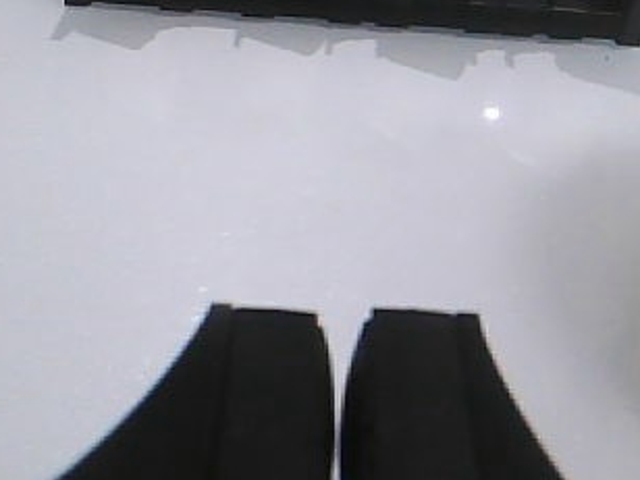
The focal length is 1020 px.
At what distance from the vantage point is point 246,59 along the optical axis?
669mm

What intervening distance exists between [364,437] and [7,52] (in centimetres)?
62.5

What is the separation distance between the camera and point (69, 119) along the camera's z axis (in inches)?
24.38

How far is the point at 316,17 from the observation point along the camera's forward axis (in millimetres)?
704

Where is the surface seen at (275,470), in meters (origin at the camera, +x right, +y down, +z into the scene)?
(-0.004, 0.019, 0.088)

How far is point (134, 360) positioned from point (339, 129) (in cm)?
20.4

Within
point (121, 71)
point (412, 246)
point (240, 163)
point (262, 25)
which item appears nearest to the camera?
point (412, 246)

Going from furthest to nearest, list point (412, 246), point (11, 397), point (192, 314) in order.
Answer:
point (412, 246)
point (192, 314)
point (11, 397)

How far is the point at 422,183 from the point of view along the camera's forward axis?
58.5cm

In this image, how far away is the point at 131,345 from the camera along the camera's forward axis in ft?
1.627

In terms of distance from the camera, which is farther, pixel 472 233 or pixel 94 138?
pixel 94 138

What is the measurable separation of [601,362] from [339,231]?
0.499 ft

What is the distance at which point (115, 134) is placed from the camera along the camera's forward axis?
2.004 ft

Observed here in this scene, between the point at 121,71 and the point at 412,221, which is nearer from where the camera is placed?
the point at 412,221

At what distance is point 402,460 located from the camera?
3.56 inches

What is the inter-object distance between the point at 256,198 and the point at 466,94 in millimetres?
166

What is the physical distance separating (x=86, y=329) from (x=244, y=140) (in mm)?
163

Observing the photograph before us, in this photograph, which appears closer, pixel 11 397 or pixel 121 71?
pixel 11 397

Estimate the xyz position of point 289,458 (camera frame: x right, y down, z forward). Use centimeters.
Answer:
(-0.3, 1.9, 9.0)

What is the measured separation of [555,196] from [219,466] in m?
0.514

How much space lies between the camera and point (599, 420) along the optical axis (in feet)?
1.543

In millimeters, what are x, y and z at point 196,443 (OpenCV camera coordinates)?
(-11, 18, 91)

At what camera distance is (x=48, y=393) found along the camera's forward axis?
475 millimetres
